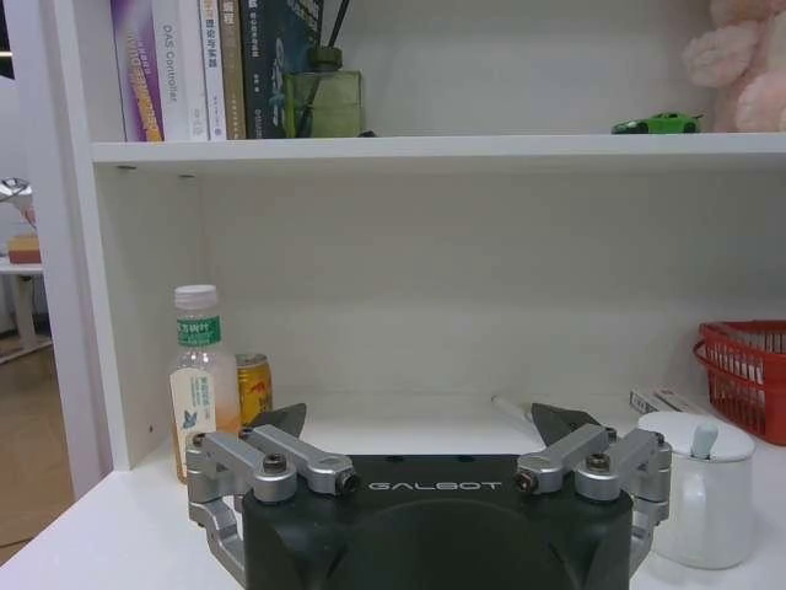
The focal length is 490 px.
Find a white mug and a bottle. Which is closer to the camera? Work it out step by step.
White mug: at (705, 534), depth ≈ 36.8 cm
Bottle: at (203, 375), depth ≈ 47.5 cm
Comparison: 36.8 < 47.5
Closer to the camera: white mug
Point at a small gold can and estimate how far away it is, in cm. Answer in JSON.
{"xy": [254, 381], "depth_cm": 60.5}
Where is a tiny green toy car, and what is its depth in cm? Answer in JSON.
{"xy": [665, 122], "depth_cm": 45.9}
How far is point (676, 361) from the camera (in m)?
0.720
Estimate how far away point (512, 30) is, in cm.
64.6
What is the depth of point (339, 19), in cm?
55.6
